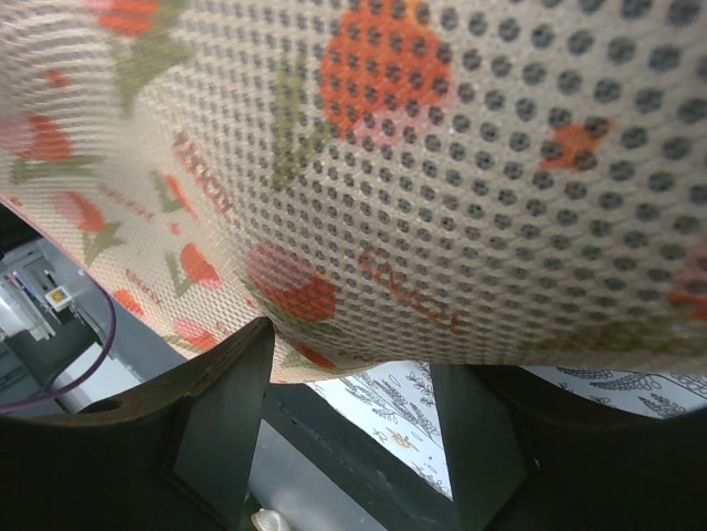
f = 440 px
distance from camera to the point at <491, 356>? In cm, please.
8.6 cm.

distance from camera to the point at <212, 238>? In cm, please.
11.8 cm.

distance from camera to the point at <456, 322>? In cm, please.
7.9 cm.

distance from camera to the point at <636, 177>? In cm, please.
5.1 cm.

distance from camera to the point at <274, 179>? In cm, please.
8.2 cm.

distance from camera to the point at <108, 312>? In cm, please.
60.9 cm.

Along the viewing direction, how far away is the point at <37, 34>? In cm, please.
10.0 cm.

